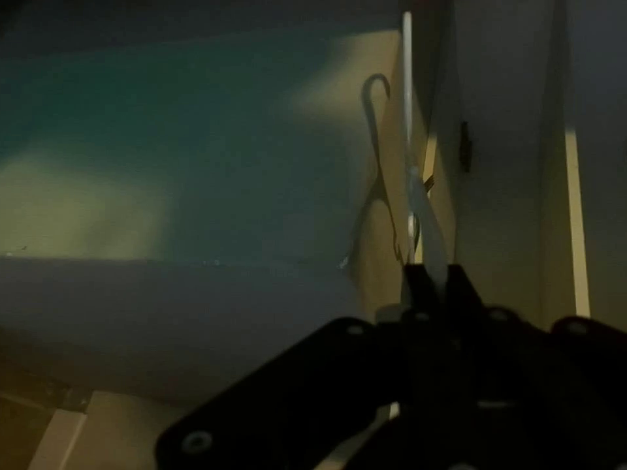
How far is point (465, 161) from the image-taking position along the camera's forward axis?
111.1 cm

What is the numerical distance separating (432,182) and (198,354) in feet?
1.237

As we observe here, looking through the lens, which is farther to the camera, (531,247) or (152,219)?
(531,247)

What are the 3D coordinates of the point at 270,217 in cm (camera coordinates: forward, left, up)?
(39.0, 3.5, 1.4)

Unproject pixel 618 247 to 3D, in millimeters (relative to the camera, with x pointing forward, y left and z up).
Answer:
(947, -631, -26)

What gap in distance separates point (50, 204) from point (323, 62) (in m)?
0.297

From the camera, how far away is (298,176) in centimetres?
40.4

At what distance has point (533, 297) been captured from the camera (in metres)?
0.922

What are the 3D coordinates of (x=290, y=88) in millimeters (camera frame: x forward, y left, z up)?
(465, 22, 141)

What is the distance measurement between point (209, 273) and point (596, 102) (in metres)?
0.920

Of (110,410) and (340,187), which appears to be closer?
(340,187)

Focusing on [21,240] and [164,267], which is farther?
[21,240]

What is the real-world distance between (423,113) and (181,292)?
39.0cm

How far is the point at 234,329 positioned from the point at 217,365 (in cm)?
17.8

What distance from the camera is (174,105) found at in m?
0.501

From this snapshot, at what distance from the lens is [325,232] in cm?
36.8

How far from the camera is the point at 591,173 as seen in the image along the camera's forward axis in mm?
1046

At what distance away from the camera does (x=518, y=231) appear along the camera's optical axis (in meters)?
1.016

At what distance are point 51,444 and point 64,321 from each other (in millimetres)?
598

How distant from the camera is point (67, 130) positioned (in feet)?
1.775

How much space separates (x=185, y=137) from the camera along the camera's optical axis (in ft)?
1.540

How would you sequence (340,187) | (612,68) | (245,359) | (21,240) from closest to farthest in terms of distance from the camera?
(340,187), (21,240), (245,359), (612,68)

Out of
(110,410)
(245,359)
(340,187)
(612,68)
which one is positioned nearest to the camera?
(340,187)
